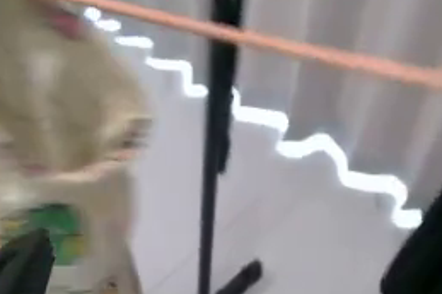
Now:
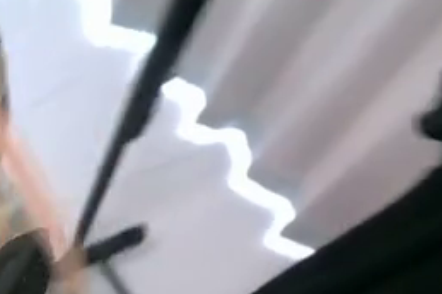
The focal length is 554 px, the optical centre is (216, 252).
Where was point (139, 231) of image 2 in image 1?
[257, 265]
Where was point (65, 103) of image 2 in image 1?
[151, 181]
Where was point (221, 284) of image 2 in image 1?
[349, 286]
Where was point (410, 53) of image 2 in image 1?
out of view
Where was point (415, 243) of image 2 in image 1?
out of view
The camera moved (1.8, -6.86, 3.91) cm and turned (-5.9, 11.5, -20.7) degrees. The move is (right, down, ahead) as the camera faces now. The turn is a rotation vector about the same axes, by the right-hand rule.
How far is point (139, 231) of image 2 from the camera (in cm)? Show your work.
In image 1: (257, 265)
Lens distortion: small
Without the rotation = (257, 265) rotated by (5.9, -11.5, 20.7) degrees = (151, 203)
Parallax in y = 203 - 231 = -28 px
Pixels from centre = 203 - 252 = -49 px
Depth = (focal length * move down - pixels from centre * move ahead) / parallax = (554 * (-6.86) - (-49) * 3.91) / (-28) = (-3800.44 - (-191.59)) / (-28) = -3608.85 / (-28) = 128.9 cm
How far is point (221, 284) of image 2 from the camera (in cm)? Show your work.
In image 1: (349, 286)
Lens distortion: small
Without the rotation = (349, 286) rotated by (5.9, -11.5, 20.7) degrees = (227, 254)
Parallax in y = 254 - 284 = -30 px
Pixels from centre = 254 - 252 = 2 px
Depth = (focal length * move down - pixels from centre * move ahead) / parallax = (554 * (-6.86) - 2 * 3.91) / (-30) = (-3800.44 - 7.82) / (-30) = -3808.26 / (-30) = 126.9 cm
